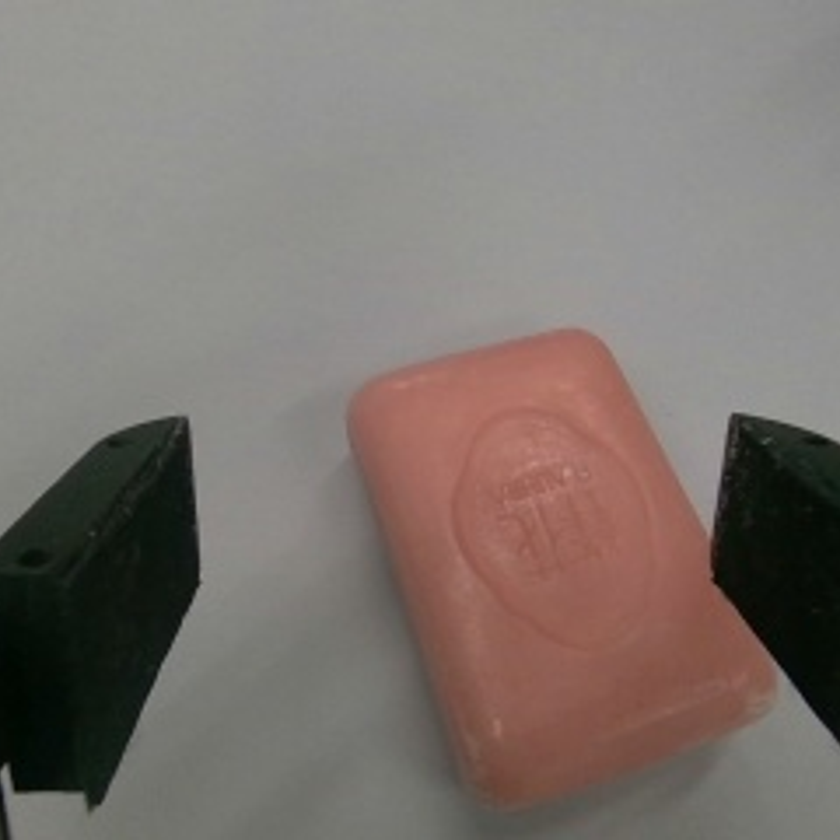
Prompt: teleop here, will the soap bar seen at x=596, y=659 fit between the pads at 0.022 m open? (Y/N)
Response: N

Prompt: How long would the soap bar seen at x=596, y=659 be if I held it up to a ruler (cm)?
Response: 7.5

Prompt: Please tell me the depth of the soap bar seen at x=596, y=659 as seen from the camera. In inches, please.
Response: 4.6

